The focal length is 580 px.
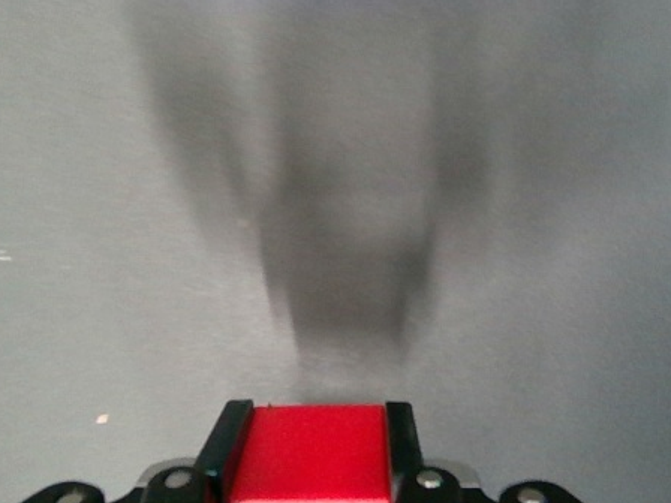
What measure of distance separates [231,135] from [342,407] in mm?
78

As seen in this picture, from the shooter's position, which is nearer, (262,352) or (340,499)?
(340,499)

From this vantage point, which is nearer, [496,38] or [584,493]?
[496,38]

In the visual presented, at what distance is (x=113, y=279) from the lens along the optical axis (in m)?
0.177

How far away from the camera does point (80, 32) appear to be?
14.7 centimetres

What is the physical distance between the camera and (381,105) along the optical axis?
15.3 centimetres

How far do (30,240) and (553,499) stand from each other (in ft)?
0.505

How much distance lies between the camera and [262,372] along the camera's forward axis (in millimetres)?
190

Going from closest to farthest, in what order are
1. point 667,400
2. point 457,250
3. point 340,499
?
point 340,499
point 457,250
point 667,400

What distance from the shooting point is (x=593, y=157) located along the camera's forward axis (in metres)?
0.158

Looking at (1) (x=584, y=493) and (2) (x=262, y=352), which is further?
(1) (x=584, y=493)

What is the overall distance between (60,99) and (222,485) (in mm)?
108

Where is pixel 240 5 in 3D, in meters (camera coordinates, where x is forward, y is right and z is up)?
(0.144, -0.024, 0.062)

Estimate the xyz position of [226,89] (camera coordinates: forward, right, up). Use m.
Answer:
(0.152, -0.029, 0.043)

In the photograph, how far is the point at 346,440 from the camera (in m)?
0.138

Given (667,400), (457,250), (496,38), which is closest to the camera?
(496,38)

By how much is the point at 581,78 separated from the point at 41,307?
172 millimetres

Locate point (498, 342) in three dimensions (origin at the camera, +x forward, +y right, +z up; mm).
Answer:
(184, 52, -29)

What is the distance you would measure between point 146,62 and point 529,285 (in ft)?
0.413

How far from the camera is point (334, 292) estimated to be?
17.7 cm

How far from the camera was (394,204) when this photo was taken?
0.165m

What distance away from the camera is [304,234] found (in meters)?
0.170
